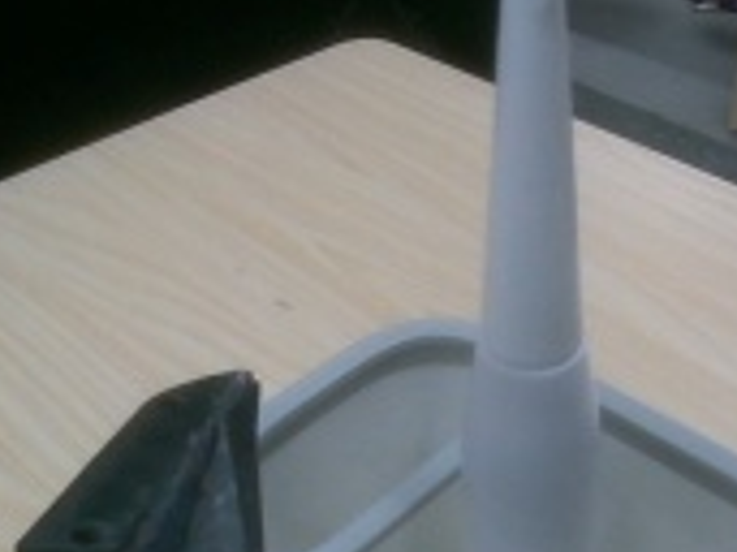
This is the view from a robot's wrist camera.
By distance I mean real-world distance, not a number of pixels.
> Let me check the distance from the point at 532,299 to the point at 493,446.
27 millimetres.
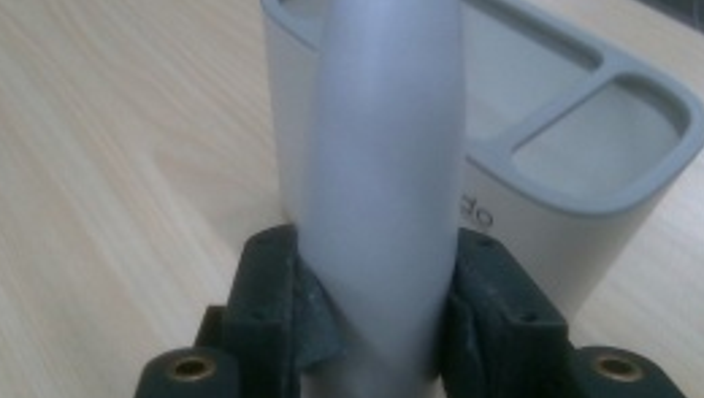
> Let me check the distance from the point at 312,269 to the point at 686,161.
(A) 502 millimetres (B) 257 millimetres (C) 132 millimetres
C
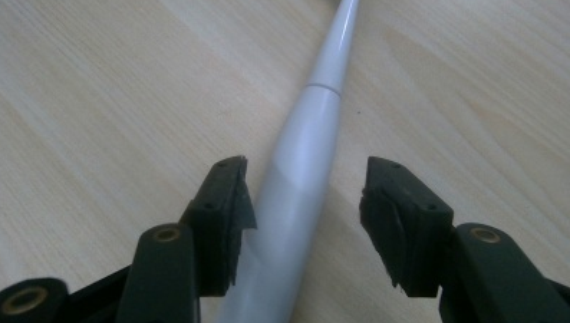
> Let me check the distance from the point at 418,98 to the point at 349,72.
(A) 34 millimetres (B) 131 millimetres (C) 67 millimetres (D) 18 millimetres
A
